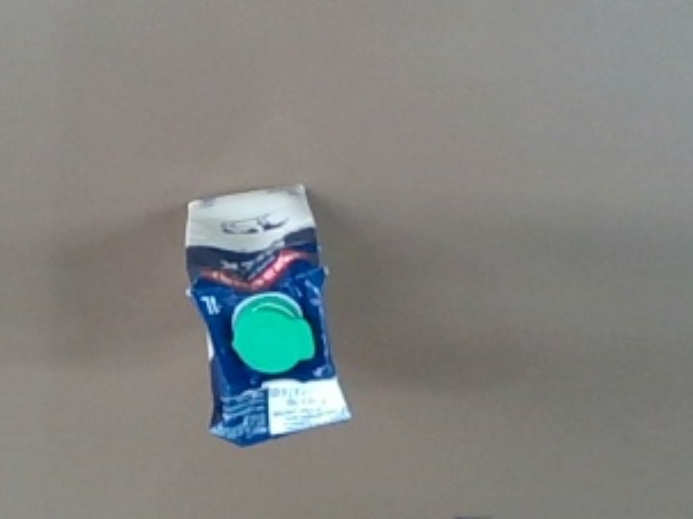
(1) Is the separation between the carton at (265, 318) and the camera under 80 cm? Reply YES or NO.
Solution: YES
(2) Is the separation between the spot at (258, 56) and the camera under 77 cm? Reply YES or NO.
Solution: YES
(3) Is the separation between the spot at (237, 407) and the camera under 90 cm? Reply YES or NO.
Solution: YES
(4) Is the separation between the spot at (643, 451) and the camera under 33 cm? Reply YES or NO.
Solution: NO
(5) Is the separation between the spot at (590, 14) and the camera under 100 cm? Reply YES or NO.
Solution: YES
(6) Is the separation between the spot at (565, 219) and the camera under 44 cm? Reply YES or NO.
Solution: NO
